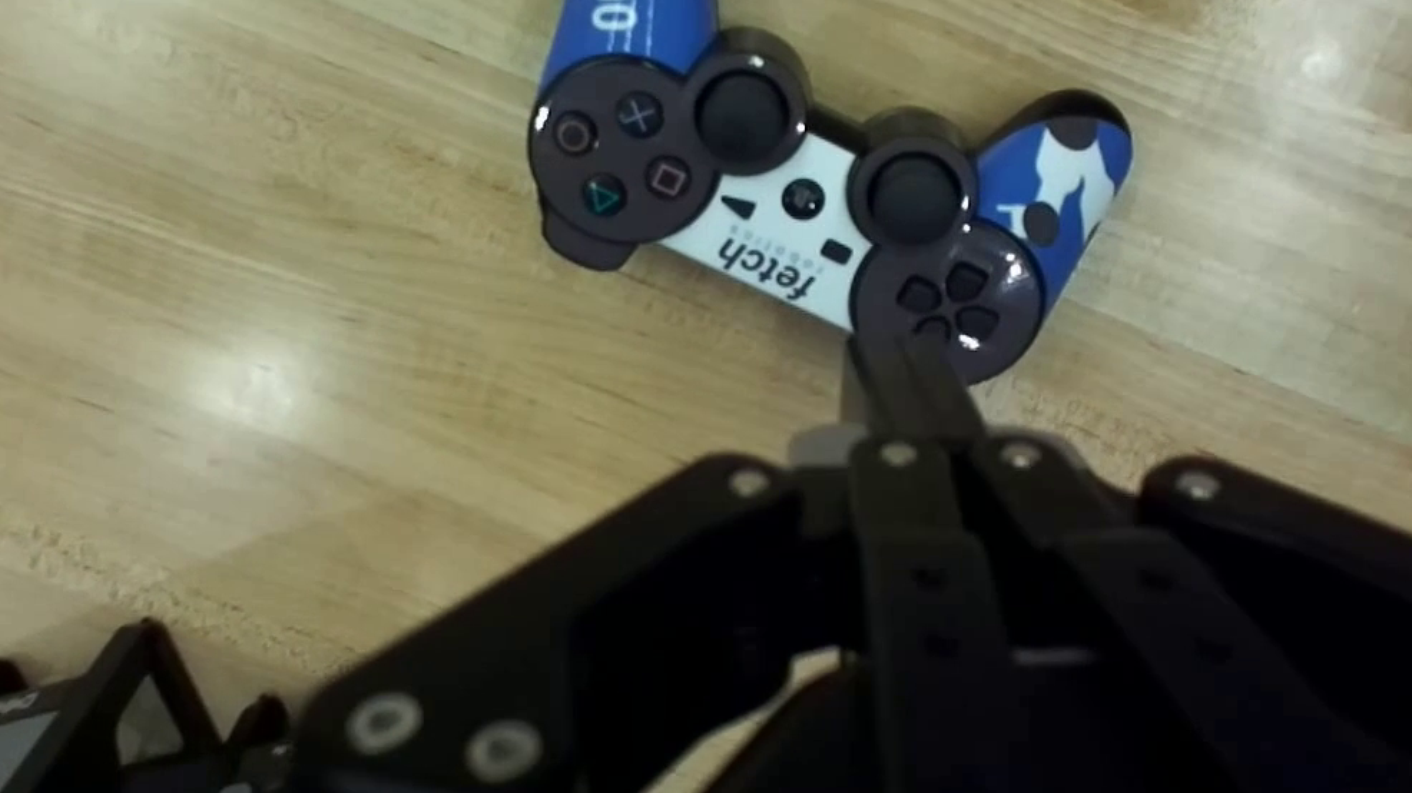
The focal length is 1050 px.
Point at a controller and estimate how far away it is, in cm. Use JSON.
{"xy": [917, 235], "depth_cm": 25.7}
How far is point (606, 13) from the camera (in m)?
0.253
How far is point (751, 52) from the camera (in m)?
0.247
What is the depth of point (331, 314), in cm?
32.2
